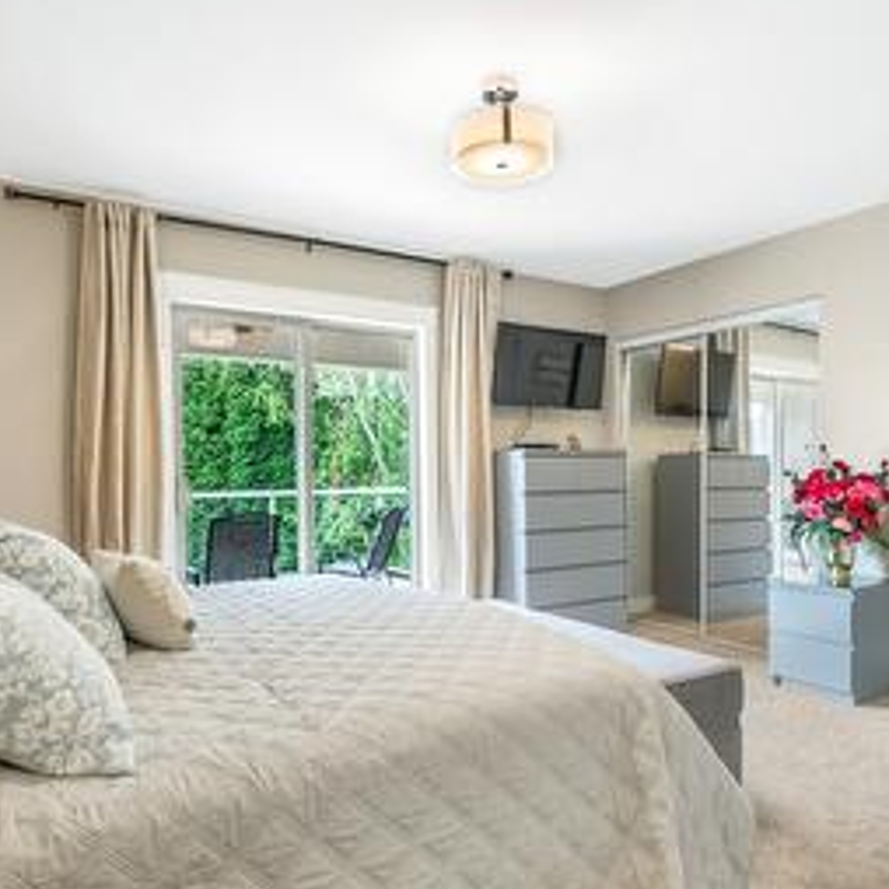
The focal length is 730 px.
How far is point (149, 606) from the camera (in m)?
2.025
